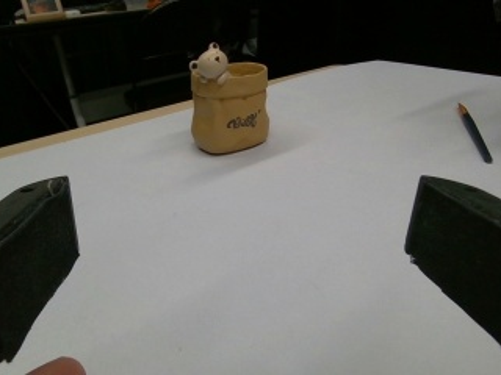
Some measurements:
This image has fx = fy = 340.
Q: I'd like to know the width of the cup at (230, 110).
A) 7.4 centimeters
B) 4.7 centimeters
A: A
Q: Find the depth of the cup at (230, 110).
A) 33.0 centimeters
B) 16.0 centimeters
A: A
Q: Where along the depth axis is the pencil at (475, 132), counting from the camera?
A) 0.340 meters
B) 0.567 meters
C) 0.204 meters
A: A
